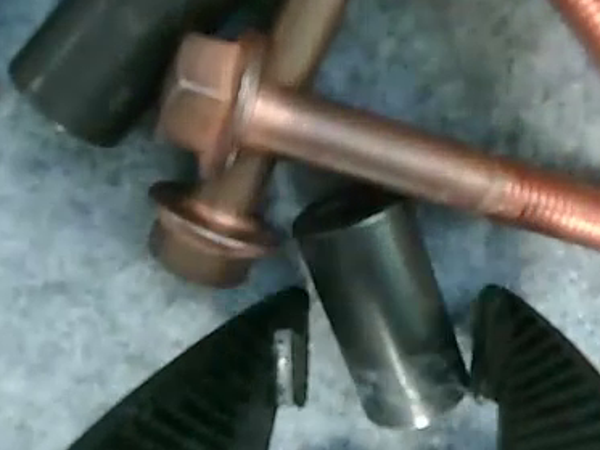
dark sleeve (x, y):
(385, 306)
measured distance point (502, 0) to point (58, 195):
76 mm
